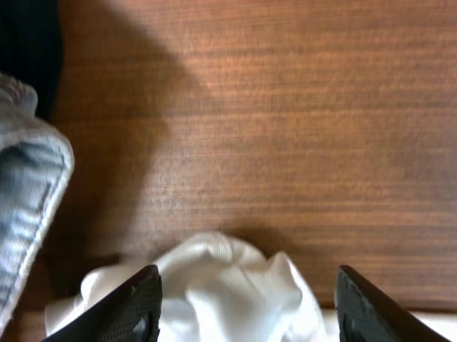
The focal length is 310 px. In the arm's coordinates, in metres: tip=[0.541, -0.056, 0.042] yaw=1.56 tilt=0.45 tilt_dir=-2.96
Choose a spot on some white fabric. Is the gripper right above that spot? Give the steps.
White fabric: pixel (238, 295)
Going straight down, the gripper lands at: (258, 242)
Offset right in the image: about -0.008 m
Offset up in the image: about -0.020 m
Image right, in the arm's axes = (cos(yaw), sin(yaw)) = (cos(1.56), sin(1.56)) = (0.011, 1.000)
Image up, in the arm's axes = (-sin(yaw), cos(yaw)) = (-1.000, 0.011)
Move = offset right * image right + offset up * image up = -0.008 * (0.011, 1.000) + (-0.020) * (-1.000, 0.011) = (0.020, -0.008) m
New position = tip + move = (0.541, -0.056) + (0.020, -0.008) = (0.561, -0.064) m
Distance to move = sqrt(0.020^2 + (-0.008)^2) = 0.022 m
Lined up (within 0.02 m)? 0.022 >= 0.02, so no
